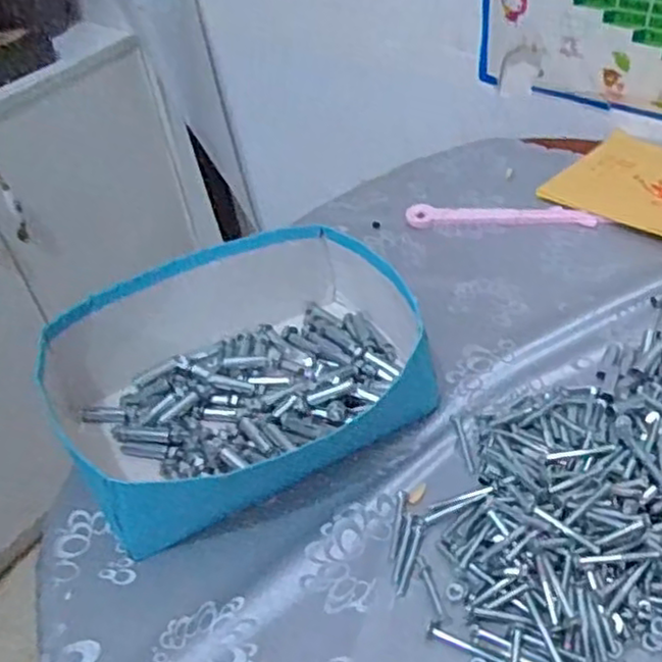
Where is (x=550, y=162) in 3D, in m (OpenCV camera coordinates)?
(0.284, -0.212, 0.916)

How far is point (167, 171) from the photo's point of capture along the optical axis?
148.2cm

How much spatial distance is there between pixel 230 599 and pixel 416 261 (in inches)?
16.81

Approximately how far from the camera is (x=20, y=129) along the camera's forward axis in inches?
46.67

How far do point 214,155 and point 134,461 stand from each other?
924 millimetres

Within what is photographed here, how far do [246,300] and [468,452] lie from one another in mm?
270

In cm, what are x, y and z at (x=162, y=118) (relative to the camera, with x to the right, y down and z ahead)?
(-31.2, -39.4, 141.8)

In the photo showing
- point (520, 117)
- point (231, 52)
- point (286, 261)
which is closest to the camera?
point (286, 261)

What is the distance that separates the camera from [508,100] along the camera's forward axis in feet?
3.310

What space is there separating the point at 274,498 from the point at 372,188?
0.476 meters

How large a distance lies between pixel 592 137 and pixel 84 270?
967 millimetres

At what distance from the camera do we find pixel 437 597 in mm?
489

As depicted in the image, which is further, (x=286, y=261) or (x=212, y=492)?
(x=286, y=261)

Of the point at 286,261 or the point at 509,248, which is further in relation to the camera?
the point at 509,248

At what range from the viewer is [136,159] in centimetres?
141.9

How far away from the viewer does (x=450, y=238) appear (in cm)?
81.8

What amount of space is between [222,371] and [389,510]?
21.5cm

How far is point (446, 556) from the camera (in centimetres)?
50.9

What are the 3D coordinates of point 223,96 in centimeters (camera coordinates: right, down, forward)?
(-19.1, -42.4, 137.0)

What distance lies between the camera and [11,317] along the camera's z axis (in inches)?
54.11

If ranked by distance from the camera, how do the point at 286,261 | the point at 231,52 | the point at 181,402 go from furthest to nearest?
the point at 231,52 → the point at 286,261 → the point at 181,402

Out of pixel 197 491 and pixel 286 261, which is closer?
pixel 197 491

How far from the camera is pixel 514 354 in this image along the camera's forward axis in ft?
2.169
